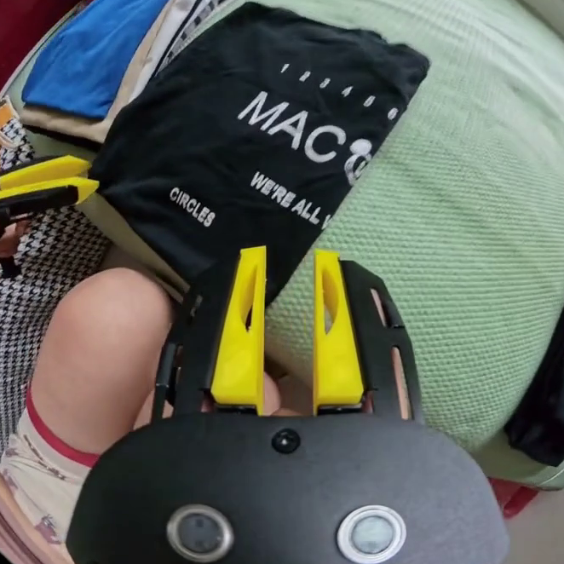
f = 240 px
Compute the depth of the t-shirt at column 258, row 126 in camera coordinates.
0.16 m.
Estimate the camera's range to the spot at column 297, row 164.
0.17 m.
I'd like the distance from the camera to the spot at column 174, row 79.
0.17 m.
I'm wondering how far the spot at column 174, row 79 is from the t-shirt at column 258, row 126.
0.11 m.
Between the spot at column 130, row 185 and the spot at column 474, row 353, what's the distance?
0.31 m.
